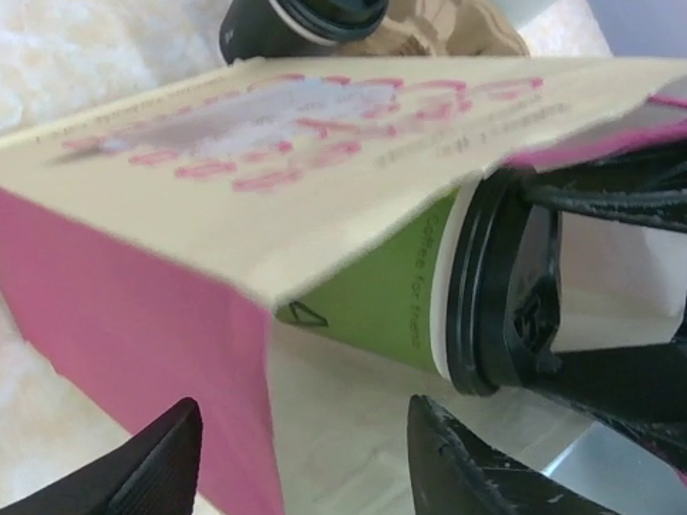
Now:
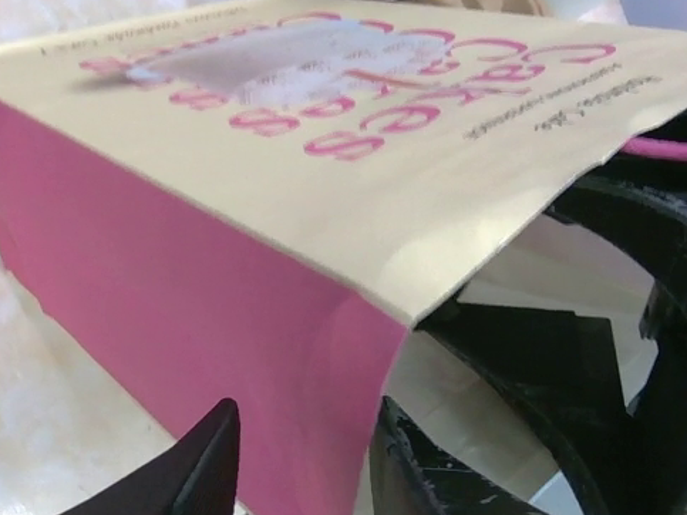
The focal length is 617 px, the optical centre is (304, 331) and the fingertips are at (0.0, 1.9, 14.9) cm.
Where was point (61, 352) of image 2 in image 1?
[65, 420]
